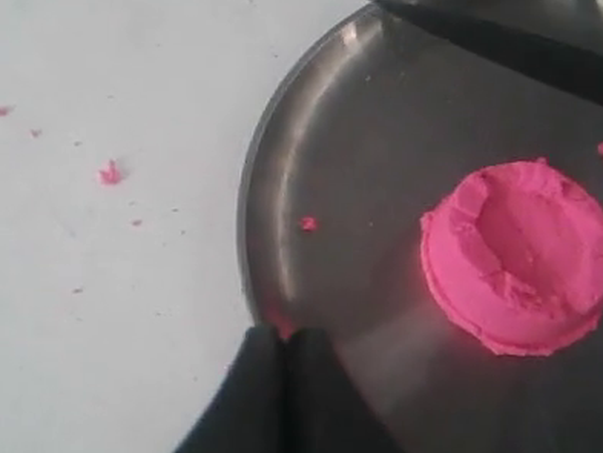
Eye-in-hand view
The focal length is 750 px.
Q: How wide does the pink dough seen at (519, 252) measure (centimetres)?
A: 6.9
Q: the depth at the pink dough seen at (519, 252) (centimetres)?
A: 27.7
